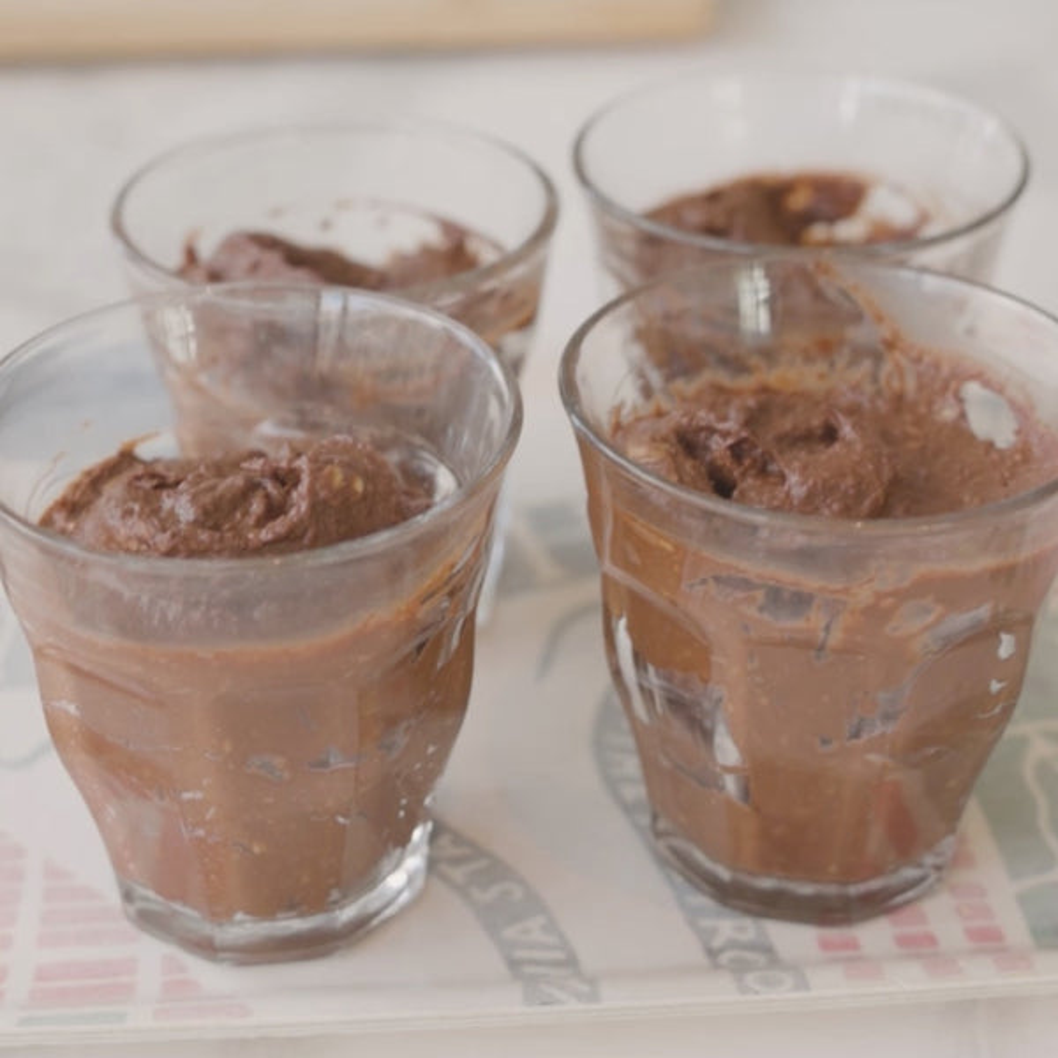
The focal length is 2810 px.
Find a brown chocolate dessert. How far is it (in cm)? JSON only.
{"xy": [253, 700], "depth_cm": 41.3}
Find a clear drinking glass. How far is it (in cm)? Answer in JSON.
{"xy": [358, 217], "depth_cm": 56.6}
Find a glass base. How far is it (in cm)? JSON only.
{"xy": [288, 928], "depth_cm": 44.3}
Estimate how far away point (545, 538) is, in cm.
54.7
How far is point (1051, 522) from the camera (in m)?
0.421
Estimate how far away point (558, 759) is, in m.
0.484
